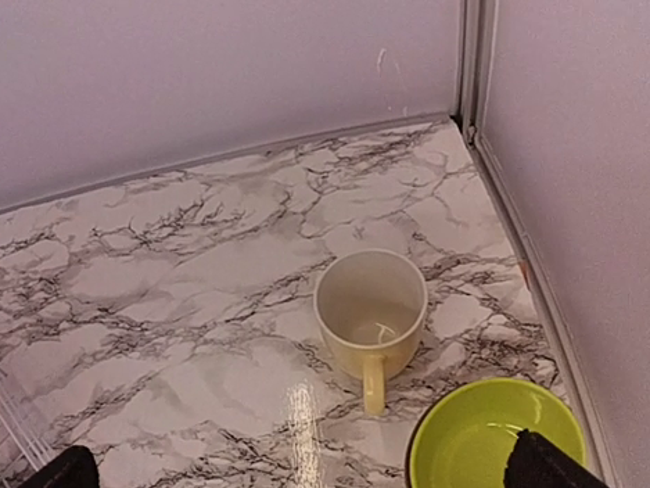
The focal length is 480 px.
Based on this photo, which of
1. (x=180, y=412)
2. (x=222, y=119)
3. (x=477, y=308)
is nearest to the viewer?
(x=180, y=412)

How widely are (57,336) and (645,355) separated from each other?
1.837 feet

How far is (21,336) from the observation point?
0.462m

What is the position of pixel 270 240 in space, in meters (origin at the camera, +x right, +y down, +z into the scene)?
(-0.057, -0.004, 0.499)

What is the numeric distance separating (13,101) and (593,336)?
68.8 cm

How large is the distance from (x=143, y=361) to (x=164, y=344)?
0.088ft

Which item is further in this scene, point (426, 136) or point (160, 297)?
point (426, 136)

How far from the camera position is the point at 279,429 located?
381 millimetres

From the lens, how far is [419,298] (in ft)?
1.110

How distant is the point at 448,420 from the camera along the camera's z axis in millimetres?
296

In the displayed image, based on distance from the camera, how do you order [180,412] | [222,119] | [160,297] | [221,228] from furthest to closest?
[222,119], [221,228], [160,297], [180,412]

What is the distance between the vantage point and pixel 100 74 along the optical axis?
482mm

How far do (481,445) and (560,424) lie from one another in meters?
0.056

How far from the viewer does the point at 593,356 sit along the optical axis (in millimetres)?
391

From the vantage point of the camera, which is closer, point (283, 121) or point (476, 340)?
point (476, 340)

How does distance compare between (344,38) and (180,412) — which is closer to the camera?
(180,412)

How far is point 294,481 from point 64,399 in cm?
24.6

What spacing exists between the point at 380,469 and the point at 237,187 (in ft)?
1.144

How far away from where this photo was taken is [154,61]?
486 mm

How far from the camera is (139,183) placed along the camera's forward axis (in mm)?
579

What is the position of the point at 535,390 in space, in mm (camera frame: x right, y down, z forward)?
(140, 96, 285)

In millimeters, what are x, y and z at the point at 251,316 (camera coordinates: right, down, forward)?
(-70, 69, 448)

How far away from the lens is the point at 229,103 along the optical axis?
21.56 inches
